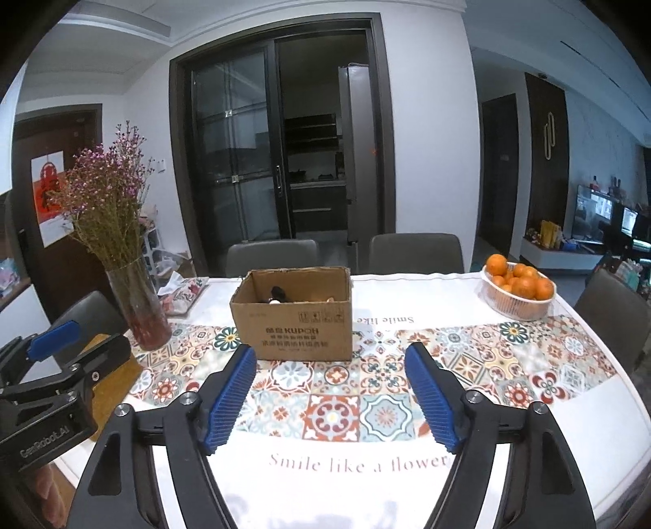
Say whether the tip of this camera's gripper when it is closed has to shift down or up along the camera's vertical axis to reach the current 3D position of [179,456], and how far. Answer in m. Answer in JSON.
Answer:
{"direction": "down", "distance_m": 0.018}

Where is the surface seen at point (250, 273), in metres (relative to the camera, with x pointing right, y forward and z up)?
(-0.185, 0.566, 0.016)

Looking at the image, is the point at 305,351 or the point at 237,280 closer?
the point at 305,351

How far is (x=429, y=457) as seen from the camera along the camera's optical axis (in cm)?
29.0

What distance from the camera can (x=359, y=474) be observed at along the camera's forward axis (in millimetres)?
284

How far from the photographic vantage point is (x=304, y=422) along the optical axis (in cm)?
37.6

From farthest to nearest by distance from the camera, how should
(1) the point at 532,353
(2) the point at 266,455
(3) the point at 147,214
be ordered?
(3) the point at 147,214, (1) the point at 532,353, (2) the point at 266,455

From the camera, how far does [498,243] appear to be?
277.9cm

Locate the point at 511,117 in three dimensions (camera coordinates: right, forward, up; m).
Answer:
(2.153, 1.888, 1.925)

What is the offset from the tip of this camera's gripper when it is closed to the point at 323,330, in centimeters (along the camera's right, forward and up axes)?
(-1.2, 33.3, -5.6)

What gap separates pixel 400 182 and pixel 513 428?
1.564 metres

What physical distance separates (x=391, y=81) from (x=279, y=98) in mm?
732

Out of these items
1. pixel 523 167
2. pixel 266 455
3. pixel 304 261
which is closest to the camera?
pixel 266 455

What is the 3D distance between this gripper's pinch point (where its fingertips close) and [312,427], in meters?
0.317

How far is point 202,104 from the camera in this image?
4.397 feet

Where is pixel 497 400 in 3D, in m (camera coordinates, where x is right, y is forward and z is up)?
(0.314, 0.351, -0.225)

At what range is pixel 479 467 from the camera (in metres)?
0.048

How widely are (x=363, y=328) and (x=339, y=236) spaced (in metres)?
2.977

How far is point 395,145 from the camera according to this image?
1.324m

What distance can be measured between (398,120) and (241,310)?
1.415 metres

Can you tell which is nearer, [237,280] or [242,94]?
[237,280]

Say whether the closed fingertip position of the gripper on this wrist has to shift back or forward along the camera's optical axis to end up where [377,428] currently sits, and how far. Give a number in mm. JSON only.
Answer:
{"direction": "forward", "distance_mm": 225}

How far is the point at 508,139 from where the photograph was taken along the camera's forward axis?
2095mm

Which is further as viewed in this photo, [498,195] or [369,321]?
[498,195]

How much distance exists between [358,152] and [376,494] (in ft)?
5.889

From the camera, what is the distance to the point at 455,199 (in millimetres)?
1433

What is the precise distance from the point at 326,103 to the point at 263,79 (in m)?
2.018
